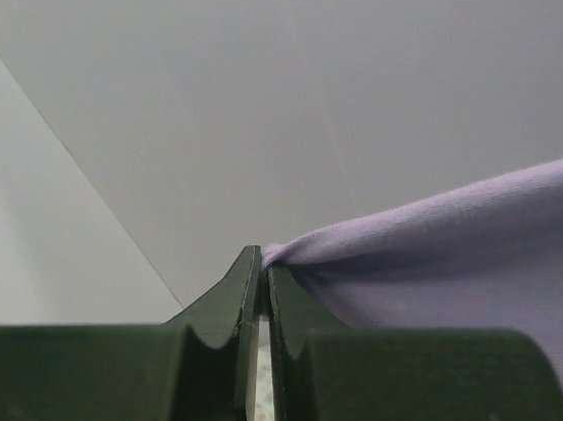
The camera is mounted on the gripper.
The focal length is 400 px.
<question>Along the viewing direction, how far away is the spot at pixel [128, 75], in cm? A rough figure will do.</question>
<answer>The range from the camera to the spot at pixel [128, 75] is 57cm.</answer>
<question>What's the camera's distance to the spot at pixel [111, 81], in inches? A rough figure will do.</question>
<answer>The spot at pixel [111, 81] has a depth from the camera of 22in.</answer>
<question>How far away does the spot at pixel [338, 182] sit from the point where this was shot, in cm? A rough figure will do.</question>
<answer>Measured from the camera, the spot at pixel [338, 182] is 67cm away.</answer>
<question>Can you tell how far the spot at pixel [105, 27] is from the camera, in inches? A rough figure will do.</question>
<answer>The spot at pixel [105, 27] appears at a camera distance of 21in.</answer>
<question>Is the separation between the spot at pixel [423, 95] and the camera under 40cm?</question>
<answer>No</answer>
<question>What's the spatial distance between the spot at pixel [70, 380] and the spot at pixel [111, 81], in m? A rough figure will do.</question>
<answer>The spot at pixel [70, 380] and the spot at pixel [111, 81] sit about 0.62m from each other.</answer>
